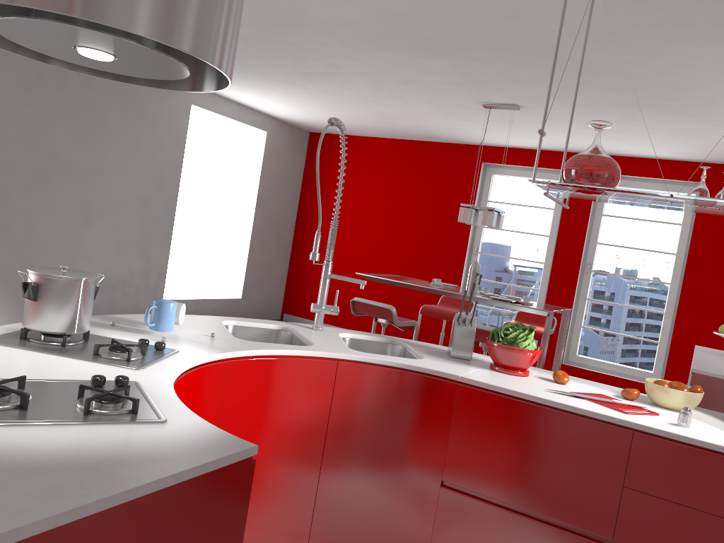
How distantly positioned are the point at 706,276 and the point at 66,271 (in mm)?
6138

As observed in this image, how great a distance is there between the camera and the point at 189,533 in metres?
1.12

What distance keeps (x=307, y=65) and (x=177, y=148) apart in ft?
7.11

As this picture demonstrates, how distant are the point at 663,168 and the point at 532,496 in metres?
5.28

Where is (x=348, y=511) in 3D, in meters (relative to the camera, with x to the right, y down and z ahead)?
(-0.05, 0.92, 2.40)

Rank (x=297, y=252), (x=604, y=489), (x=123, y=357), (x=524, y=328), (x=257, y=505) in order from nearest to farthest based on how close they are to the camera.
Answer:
(x=123, y=357)
(x=604, y=489)
(x=257, y=505)
(x=524, y=328)
(x=297, y=252)

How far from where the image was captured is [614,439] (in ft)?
6.69

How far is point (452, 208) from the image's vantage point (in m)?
7.52

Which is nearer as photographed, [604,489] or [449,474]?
[604,489]

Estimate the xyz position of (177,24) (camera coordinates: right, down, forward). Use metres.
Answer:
(-0.38, -0.51, 1.30)

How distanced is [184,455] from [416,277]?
6656mm

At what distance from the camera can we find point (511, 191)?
7.31m

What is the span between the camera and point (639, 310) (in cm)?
662

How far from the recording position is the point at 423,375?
2350 mm

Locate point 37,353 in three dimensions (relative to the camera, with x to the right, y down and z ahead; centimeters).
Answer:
(-86, 22, 167)

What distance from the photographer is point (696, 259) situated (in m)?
6.27

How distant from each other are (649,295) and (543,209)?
1.46 metres

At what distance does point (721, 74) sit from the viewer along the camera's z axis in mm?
3679

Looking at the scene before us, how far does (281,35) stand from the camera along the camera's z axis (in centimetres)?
435

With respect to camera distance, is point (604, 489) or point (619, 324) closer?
point (604, 489)

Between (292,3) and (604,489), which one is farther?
(292,3)

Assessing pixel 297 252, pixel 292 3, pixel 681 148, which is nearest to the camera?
pixel 292 3

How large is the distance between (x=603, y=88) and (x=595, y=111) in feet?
2.24
